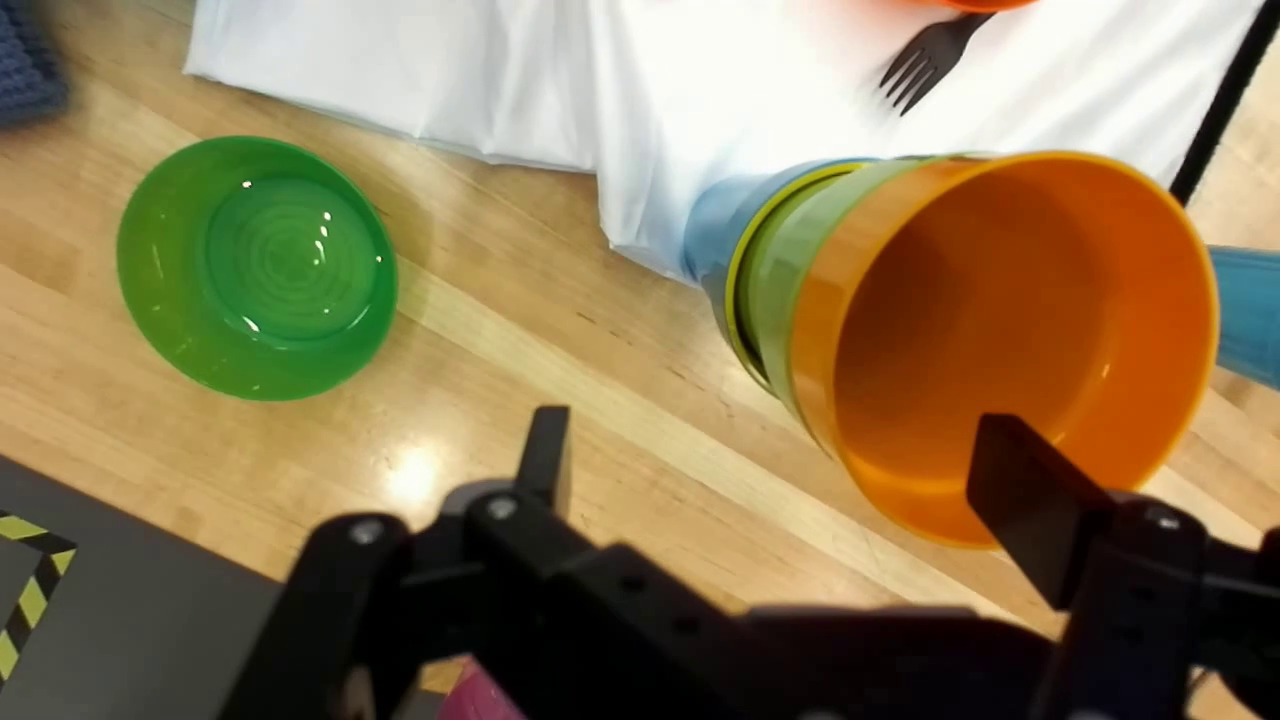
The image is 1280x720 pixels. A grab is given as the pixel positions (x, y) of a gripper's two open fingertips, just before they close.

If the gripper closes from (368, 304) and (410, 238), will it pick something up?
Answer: No

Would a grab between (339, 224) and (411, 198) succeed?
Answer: Yes

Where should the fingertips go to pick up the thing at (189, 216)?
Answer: [[198, 125], [240, 196]]

